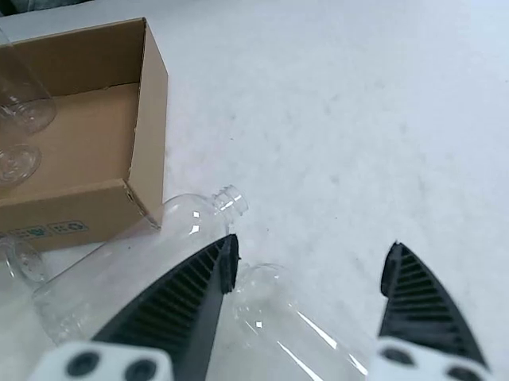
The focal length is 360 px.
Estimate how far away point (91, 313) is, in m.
0.20
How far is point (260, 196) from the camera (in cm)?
22.9
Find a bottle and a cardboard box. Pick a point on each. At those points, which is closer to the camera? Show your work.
Bottle: at (83, 297), depth ≈ 20.7 cm
Cardboard box: at (89, 194), depth ≈ 18.3 cm
Comparison: 18.3 < 20.7
Answer: cardboard box
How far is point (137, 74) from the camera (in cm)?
29.5
